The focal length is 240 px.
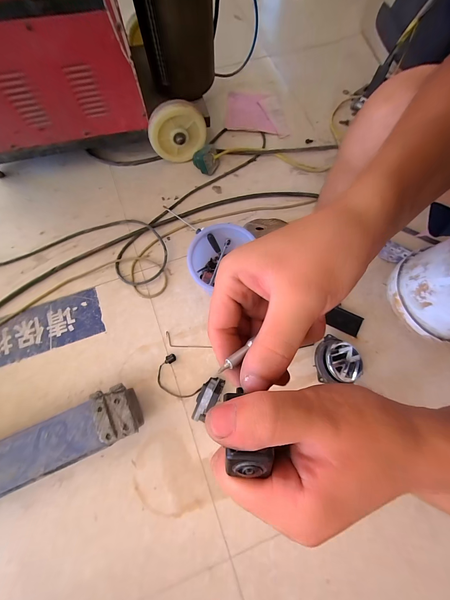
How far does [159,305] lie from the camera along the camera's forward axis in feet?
2.440

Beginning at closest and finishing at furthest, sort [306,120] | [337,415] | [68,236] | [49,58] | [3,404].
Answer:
[337,415], [49,58], [3,404], [68,236], [306,120]

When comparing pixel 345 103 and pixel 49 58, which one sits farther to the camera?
pixel 345 103

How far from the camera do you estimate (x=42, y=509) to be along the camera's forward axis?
23.37 inches

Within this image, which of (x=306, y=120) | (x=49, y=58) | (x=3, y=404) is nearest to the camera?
(x=49, y=58)

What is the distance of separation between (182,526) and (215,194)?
98.5 centimetres

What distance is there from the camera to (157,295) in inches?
29.52

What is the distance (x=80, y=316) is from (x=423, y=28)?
1.422 m

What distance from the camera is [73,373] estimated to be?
687 mm

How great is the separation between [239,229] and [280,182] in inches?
14.68

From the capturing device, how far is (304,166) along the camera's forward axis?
886 mm

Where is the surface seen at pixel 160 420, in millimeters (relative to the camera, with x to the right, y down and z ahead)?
(-179, 334, 656)

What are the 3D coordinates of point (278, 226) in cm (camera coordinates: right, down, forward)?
(16.9, -23.4, 75.2)

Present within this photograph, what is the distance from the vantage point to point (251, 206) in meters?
0.842

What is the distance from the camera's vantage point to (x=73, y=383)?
67.8cm

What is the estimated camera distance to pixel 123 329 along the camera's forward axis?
0.724 metres

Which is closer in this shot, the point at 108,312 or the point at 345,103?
the point at 108,312

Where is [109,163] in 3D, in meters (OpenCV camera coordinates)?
(-0.434, -0.514, 0.897)

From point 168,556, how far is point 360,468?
742 mm

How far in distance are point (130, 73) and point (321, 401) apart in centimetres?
88.7

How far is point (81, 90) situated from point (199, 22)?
363 millimetres

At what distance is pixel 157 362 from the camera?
69.2cm
